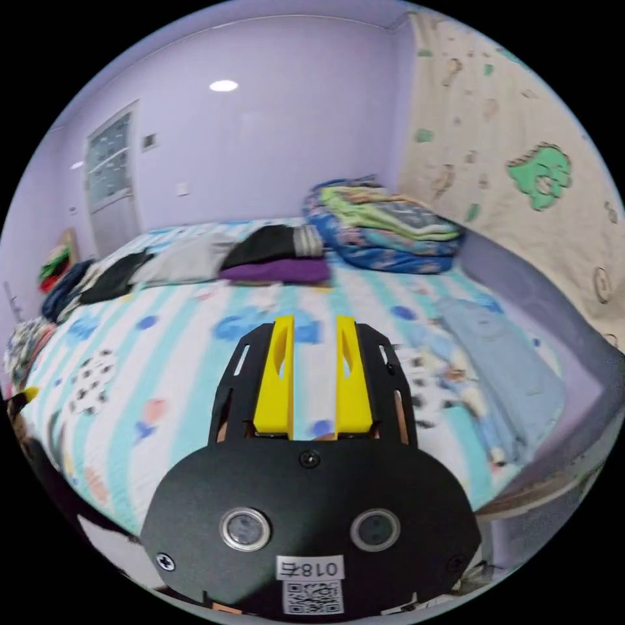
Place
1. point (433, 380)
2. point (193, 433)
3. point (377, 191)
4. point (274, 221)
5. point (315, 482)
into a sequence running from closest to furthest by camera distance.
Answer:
point (315, 482), point (193, 433), point (433, 380), point (377, 191), point (274, 221)

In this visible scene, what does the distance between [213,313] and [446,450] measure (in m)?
0.602

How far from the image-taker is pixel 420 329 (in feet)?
1.335

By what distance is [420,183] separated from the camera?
0.784 metres

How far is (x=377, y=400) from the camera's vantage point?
0.068m

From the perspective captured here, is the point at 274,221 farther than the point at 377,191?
Yes

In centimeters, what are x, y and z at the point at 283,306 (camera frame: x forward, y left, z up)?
(50.3, 8.7, 3.5)

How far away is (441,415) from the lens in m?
0.268

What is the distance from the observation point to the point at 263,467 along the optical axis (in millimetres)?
42

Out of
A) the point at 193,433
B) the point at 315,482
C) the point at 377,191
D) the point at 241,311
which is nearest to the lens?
the point at 315,482

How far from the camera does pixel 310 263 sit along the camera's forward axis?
1.868 ft

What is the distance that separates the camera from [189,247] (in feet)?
1.951

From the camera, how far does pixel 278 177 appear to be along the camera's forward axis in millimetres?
1212

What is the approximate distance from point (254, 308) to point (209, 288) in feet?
0.669

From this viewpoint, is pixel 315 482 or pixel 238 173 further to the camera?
pixel 238 173

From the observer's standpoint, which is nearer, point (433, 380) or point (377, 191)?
point (433, 380)

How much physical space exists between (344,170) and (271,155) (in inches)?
23.70

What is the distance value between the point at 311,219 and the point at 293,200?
484mm

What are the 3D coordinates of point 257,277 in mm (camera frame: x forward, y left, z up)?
(541, 177, 127)

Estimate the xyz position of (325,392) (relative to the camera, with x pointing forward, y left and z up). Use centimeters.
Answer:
(31.8, -1.8, -13.3)

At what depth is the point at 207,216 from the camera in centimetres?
130.2

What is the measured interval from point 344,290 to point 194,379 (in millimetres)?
479

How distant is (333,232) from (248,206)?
105.0 cm
